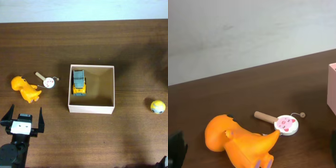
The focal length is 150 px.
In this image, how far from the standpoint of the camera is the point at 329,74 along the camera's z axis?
309mm

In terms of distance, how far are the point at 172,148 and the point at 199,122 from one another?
329 millimetres

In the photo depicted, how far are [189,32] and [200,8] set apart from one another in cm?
9.5

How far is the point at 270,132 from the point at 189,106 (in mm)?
282

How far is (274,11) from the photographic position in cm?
53.7

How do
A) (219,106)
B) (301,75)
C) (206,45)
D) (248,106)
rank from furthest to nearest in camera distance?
(206,45), (301,75), (219,106), (248,106)

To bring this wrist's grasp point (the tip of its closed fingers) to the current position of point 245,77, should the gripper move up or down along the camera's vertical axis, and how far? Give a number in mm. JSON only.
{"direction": "up", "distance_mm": 59}

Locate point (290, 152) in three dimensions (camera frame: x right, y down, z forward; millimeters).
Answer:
(70, 123, 267)

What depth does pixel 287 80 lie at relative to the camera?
1.575ft

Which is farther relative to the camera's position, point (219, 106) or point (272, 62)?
point (272, 62)

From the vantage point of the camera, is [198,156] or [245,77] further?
[245,77]

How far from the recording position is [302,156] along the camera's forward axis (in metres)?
0.26

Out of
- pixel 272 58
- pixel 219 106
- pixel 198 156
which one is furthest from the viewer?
pixel 272 58

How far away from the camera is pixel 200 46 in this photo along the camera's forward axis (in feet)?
1.90

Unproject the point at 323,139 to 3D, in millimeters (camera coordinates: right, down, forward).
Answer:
(133, 104, 273)

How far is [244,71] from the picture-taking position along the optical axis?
1.973 ft

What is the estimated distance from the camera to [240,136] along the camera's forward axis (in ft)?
0.81

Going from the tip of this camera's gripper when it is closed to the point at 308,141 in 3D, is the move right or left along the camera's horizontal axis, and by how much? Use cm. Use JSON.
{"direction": "right", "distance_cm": 10.2}

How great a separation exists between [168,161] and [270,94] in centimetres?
36.7

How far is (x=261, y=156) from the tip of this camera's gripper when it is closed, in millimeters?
157

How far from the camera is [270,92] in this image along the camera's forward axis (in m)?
0.44

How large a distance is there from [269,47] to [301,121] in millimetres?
358

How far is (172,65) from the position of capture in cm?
60.6

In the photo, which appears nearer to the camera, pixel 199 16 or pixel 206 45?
pixel 199 16

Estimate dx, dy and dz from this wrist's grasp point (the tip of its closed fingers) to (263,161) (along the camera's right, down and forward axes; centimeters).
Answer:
(1.5, 9.0, 14.6)

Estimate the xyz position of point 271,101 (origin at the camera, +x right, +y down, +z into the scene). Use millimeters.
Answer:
(54, 46, 407)

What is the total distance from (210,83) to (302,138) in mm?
400
